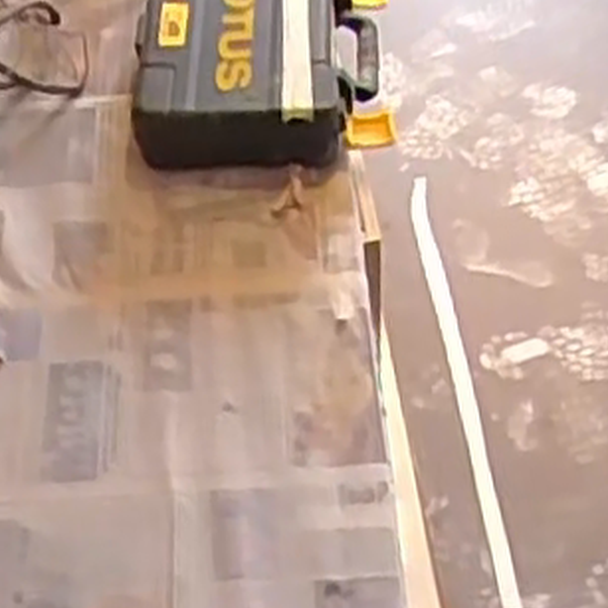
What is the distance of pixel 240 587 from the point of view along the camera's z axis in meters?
1.169

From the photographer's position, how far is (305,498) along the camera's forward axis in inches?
47.84

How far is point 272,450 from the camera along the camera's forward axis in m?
1.241

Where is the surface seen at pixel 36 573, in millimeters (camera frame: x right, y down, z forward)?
(-262, 264, 1184)

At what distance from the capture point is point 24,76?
1.539 m

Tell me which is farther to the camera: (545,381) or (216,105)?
(545,381)

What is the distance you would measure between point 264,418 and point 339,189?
1.018 ft

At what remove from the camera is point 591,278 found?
216.5 cm

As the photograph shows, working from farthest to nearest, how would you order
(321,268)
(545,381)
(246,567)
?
(545,381) → (321,268) → (246,567)

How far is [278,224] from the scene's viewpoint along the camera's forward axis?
55.26 inches

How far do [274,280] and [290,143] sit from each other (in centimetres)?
16.2

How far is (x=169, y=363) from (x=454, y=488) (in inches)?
32.99

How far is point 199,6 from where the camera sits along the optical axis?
4.763ft

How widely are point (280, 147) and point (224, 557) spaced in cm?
46.9

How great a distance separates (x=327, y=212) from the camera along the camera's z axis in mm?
1402

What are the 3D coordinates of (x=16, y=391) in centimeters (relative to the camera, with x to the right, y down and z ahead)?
(-31.5, 9.6, 131.3)

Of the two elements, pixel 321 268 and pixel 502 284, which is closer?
pixel 321 268

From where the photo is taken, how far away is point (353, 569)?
117.4cm

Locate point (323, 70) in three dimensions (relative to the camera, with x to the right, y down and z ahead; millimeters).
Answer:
(23, -274, 1393)

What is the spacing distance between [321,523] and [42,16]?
74.3cm

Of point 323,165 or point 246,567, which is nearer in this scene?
point 246,567

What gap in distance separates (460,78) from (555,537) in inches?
37.28

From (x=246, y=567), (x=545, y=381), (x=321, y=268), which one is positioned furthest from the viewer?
(x=545, y=381)
